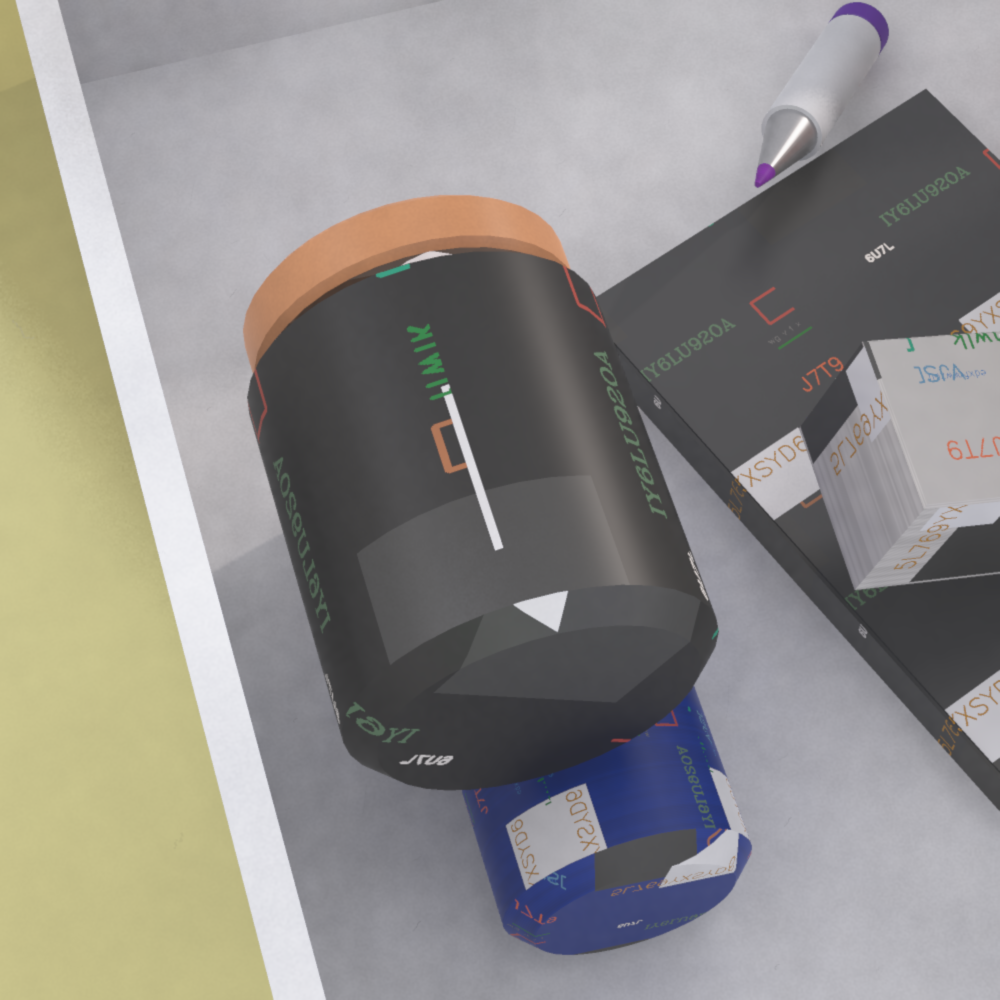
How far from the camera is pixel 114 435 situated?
69.7 cm

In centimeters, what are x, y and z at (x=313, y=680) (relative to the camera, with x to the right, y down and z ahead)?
(-4.8, 4.7, 65.8)

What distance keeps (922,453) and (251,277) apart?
0.220 m

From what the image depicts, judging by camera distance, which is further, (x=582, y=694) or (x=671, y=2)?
(x=671, y=2)

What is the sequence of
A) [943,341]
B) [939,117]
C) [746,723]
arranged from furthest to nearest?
[939,117] > [746,723] > [943,341]

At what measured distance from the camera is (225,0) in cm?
73.7

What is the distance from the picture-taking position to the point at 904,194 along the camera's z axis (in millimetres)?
712

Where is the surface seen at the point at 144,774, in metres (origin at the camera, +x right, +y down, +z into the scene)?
(-0.090, 0.070, 0.649)

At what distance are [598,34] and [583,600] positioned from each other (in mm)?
293

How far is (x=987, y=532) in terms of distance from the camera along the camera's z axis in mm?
599

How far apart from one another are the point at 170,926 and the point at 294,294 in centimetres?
16.9

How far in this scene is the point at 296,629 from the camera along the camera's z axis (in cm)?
66.5

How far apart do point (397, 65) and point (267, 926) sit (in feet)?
1.193

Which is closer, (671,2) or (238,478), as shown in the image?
(238,478)

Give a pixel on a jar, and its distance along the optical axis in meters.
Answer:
(469,497), 0.521 meters

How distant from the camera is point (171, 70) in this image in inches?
29.64

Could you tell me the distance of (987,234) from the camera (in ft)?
2.315

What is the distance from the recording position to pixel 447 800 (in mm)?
643
